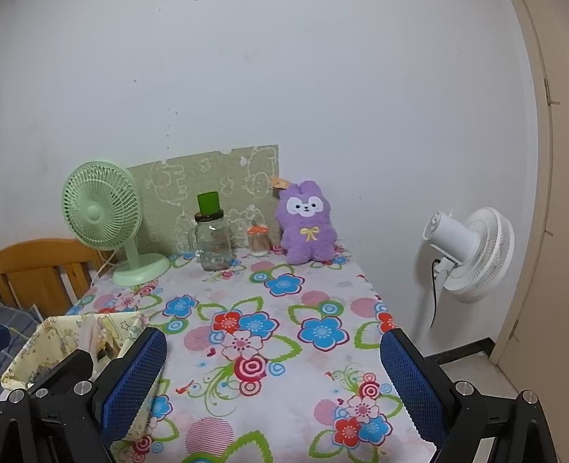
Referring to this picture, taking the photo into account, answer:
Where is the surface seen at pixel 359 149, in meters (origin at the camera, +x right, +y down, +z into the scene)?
(0.211, -0.234, 0.716)

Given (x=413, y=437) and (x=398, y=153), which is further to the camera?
(x=398, y=153)

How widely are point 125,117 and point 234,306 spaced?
2.021 feet

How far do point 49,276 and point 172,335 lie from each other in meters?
0.766

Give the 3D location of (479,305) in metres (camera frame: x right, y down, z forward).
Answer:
(0.884, 0.306, 0.947)

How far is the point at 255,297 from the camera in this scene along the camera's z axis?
1.698 ft

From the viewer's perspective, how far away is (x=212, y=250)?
626mm

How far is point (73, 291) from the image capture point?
0.764 metres

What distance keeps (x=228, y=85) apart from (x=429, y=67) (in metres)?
0.614

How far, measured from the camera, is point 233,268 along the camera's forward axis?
64.6cm

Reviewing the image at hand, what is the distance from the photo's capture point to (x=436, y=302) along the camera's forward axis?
0.701m

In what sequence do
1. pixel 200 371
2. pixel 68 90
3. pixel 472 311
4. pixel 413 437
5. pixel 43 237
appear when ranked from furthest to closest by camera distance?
1. pixel 472 311
2. pixel 43 237
3. pixel 68 90
4. pixel 200 371
5. pixel 413 437

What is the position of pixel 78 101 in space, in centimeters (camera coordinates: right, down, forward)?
(-63.2, -42.9, 58.6)

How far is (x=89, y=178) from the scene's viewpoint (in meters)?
0.466

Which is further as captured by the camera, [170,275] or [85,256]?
[85,256]

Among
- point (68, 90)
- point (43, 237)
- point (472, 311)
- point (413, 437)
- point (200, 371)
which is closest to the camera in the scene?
point (413, 437)

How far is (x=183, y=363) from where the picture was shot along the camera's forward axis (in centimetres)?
34.8

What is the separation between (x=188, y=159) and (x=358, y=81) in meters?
0.524

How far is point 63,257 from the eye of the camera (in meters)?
0.704

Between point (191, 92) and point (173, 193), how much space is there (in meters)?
0.291

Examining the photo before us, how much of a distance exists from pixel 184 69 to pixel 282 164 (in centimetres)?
39.2

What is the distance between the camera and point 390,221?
0.788 m

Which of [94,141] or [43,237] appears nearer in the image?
[94,141]
